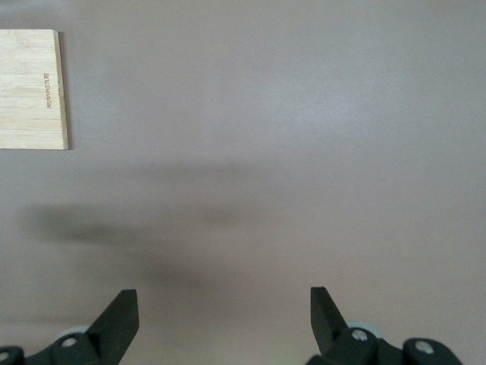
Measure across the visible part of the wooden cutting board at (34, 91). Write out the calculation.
Actual size ≈ 23.3 cm
Edge pixels: (34, 30), (34, 148)
Size in pixels = 148 - 30 = 118 px
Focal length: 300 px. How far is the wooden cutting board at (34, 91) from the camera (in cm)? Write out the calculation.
Depth = focal length * actual size / size in pixels = 300 * 23.3 / 118 = 59.2 cm
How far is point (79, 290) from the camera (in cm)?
68.9
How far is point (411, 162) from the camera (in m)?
0.581
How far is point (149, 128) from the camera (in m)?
0.606
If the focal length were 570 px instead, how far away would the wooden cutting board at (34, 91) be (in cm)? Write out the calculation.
Depth = focal length * actual size / size in pixels = 570 * 23.3 / 118 = 112.6 cm
